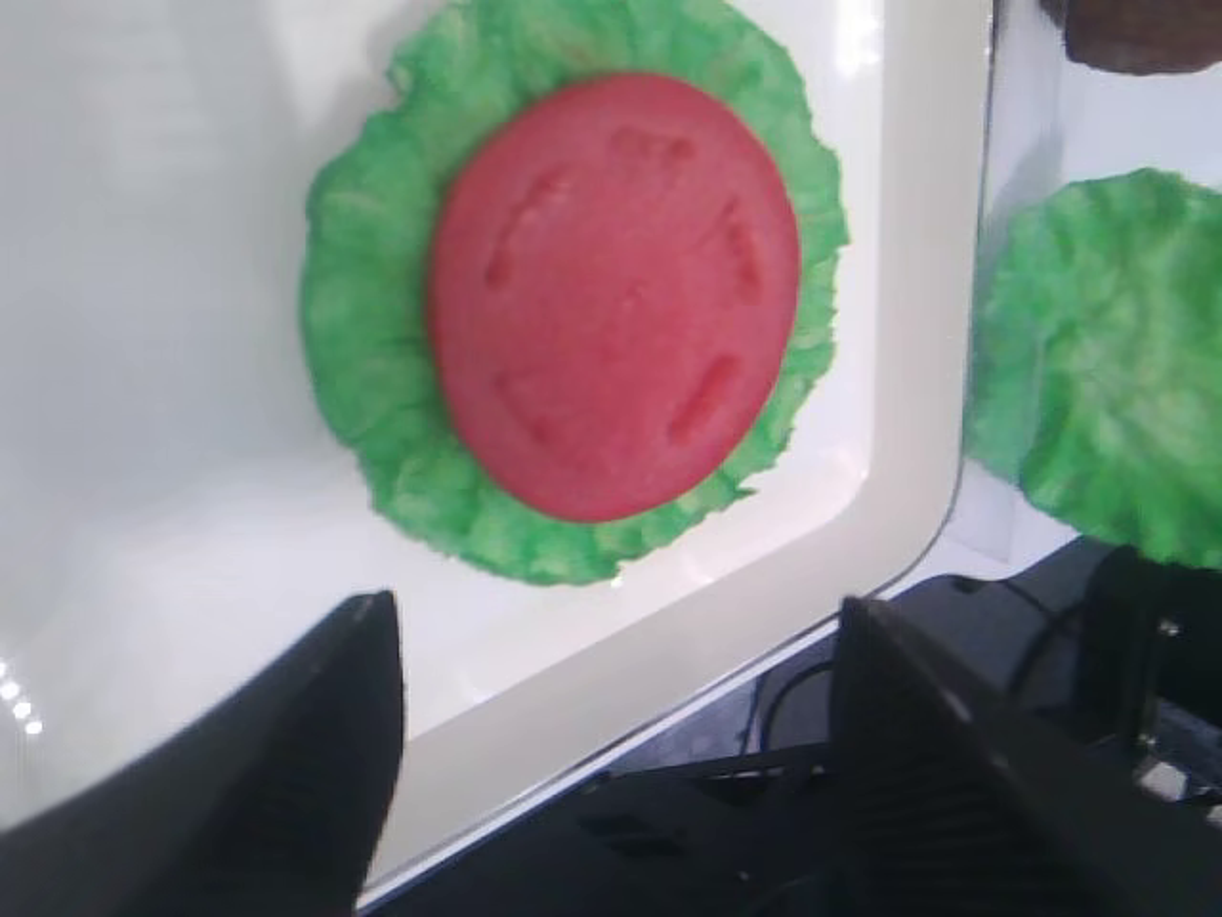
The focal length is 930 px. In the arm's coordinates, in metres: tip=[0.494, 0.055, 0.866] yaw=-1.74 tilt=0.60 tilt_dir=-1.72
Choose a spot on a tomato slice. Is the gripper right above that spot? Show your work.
Tomato slice: pixel (617, 249)
Spot straight below the gripper: (415, 464)
Error right in the picture ≈ 0.032 m
Error up in the picture ≈ 0.039 m
Picture right, in the arm's axes = (cos(yaw), sin(yaw)) = (cos(-1.74), sin(-1.74)) = (-0.168, -0.986)
Picture up, in the arm's axes = (-sin(yaw), cos(yaw)) = (0.986, -0.168)
Move = error right × picture right + error up × picture up = 0.032 × (-0.168, -0.986) + 0.039 × (0.986, -0.168) = (0.033, -0.038) m
Target = tip + move = (0.494, 0.055) + (0.033, -0.038) = (0.527, 0.017) m
Length of the move = √(0.033² + (-0.038)²) = 0.050 m
Lined up (within 0.02 m)? 0.050 ≥ 0.02, so no
